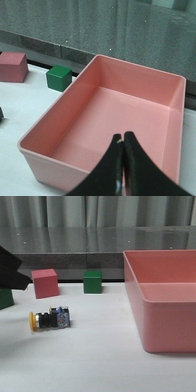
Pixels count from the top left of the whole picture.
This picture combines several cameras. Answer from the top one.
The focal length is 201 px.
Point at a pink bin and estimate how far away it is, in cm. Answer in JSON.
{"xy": [178, 122], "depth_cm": 39.9}
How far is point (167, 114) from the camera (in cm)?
53.4
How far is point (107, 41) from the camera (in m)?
0.619
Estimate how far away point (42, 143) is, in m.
0.358
